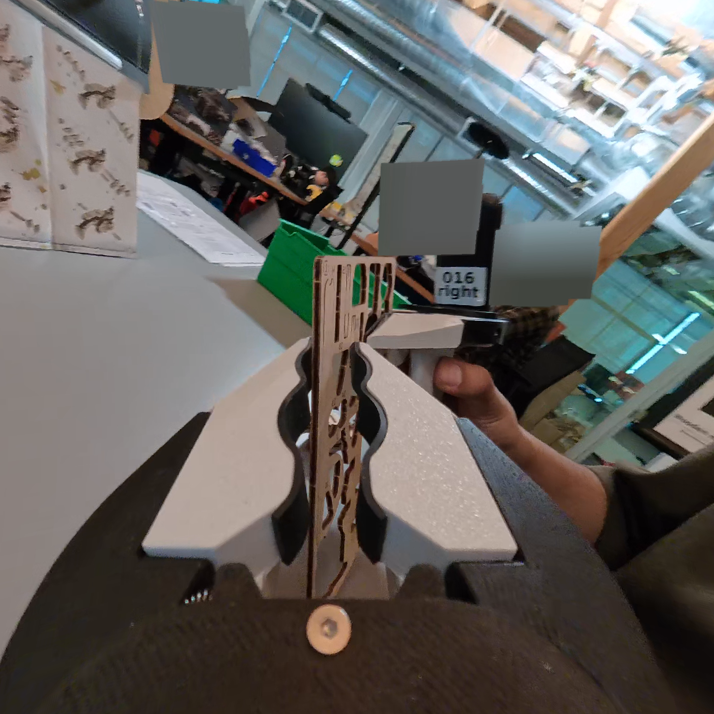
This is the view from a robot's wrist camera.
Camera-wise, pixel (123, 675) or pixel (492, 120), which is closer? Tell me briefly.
Closer: pixel (123, 675)
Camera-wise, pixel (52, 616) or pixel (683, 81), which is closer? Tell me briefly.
Closer: pixel (52, 616)
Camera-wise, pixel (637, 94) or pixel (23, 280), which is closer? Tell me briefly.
Closer: pixel (23, 280)
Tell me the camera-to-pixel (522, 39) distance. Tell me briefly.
Maybe 4.50 m.
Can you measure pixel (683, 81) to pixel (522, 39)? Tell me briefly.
That's roughly 2.68 m.
